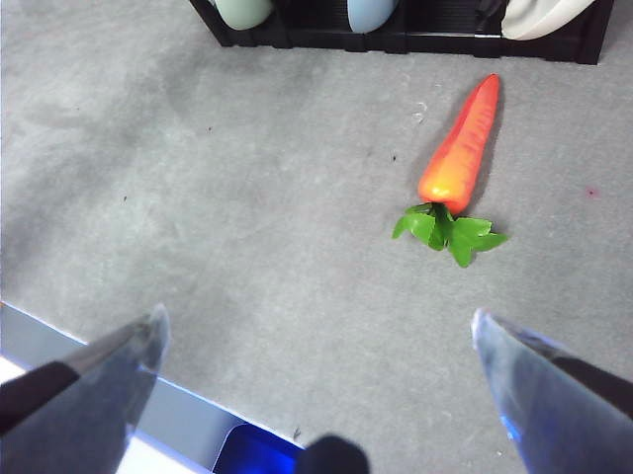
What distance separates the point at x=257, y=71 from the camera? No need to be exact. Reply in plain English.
Maybe 20 inches.
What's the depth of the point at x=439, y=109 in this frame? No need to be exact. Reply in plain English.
16 inches or so.
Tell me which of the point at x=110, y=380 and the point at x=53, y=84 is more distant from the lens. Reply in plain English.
The point at x=53, y=84.
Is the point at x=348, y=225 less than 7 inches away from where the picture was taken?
nope
